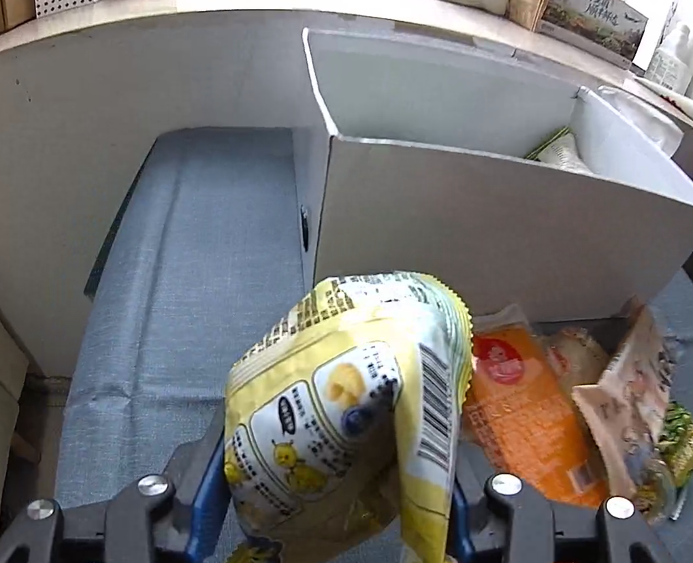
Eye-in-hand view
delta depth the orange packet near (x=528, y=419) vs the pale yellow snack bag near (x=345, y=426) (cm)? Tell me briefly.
by 9 cm

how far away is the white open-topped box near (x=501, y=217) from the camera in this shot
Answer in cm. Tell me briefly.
Estimated at 18 cm.

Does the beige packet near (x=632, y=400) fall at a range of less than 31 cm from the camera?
Yep

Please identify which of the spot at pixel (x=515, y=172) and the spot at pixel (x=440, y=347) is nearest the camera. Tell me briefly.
The spot at pixel (x=440, y=347) is nearer the lens.

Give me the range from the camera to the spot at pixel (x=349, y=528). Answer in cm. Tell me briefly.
About 8 cm from the camera.

